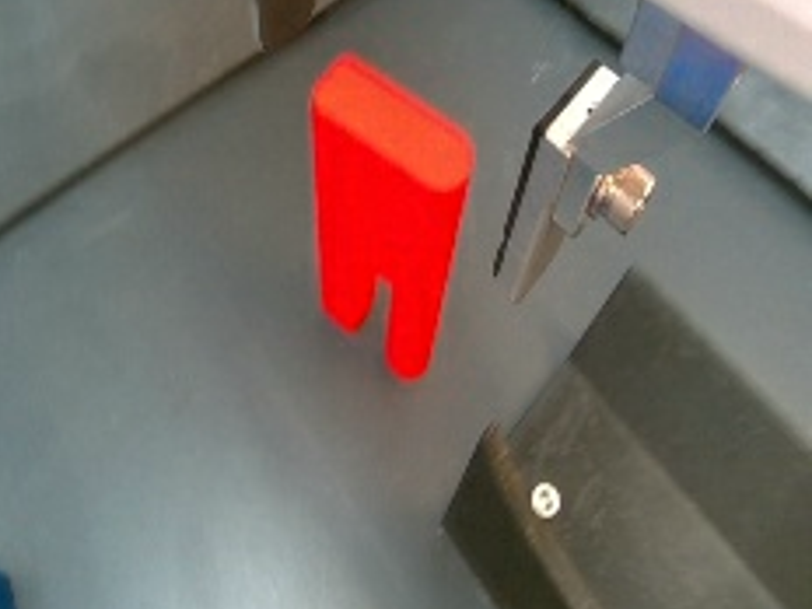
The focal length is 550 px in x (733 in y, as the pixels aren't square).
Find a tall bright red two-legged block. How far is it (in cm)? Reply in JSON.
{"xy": [393, 173], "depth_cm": 16.3}
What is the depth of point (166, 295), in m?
0.256
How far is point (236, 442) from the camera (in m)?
0.227
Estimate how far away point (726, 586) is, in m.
0.198
